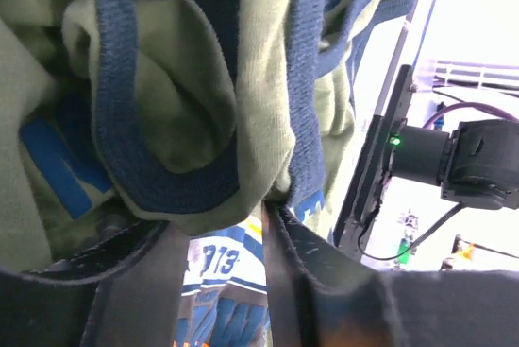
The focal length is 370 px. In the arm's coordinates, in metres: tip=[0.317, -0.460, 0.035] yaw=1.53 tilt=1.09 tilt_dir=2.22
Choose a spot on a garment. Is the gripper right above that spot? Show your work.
Garment: pixel (151, 72)
Where the gripper would land: (198, 191)
Offset right in the image: about -0.032 m
Offset up in the image: about 0.052 m
Image right, in the arm's axes = (cos(yaw), sin(yaw)) = (cos(1.53), sin(1.53)) = (0.041, 0.999)
Image up, in the arm's axes = (-sin(yaw), cos(yaw)) = (-0.999, 0.041)
Move = offset right * image right + offset up * image up = -0.032 * (0.041, 0.999) + 0.052 * (-0.999, 0.041) = (-0.053, -0.030) m
Target = tip + move = (0.317, -0.460) + (-0.053, -0.030) = (0.264, -0.490) m
Distance to move = sqrt((-0.053)^2 + (-0.030)^2) = 0.061 m
Lined up (within 0.02 m)? 0.061 >= 0.02, so no
